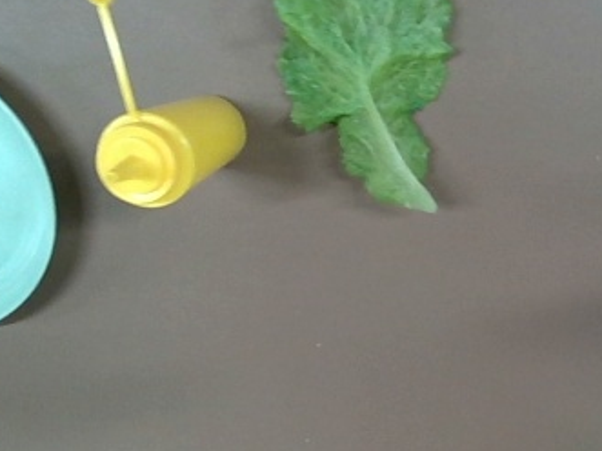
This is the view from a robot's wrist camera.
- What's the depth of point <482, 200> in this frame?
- around 0.489 metres
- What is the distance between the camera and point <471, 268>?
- around 0.501 metres
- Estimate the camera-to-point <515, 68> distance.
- around 0.466 metres
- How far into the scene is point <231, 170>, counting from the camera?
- around 0.509 metres
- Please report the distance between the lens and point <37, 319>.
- around 0.555 metres
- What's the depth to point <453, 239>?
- around 0.498 metres
